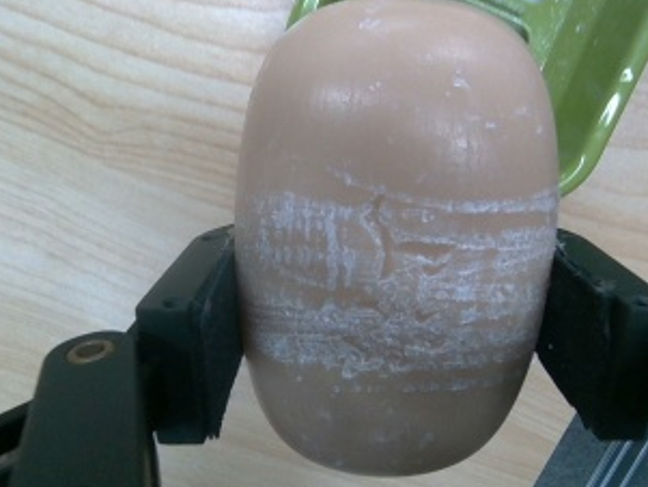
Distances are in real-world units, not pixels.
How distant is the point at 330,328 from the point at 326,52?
0.136 feet

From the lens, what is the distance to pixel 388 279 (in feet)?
0.232

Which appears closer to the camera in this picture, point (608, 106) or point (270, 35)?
point (608, 106)

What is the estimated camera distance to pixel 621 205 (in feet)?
0.536

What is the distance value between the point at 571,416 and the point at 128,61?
21.3 centimetres

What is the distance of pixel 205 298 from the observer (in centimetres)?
7.1

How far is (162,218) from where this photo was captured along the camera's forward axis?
171 millimetres

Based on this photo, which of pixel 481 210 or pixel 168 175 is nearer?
pixel 481 210

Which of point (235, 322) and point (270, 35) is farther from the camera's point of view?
point (270, 35)

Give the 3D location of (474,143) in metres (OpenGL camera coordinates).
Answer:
(0.022, 0.014, -0.066)

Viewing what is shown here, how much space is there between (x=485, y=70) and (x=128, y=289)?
0.504 feet

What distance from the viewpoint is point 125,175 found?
16.8 centimetres

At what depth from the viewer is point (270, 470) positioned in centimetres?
19.7

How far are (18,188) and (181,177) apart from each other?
0.190 ft

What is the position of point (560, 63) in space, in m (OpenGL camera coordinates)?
(0.070, 0.053, -0.132)

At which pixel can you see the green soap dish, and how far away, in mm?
(601, 65), 120 mm

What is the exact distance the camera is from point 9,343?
187mm

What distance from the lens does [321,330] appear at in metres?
0.076
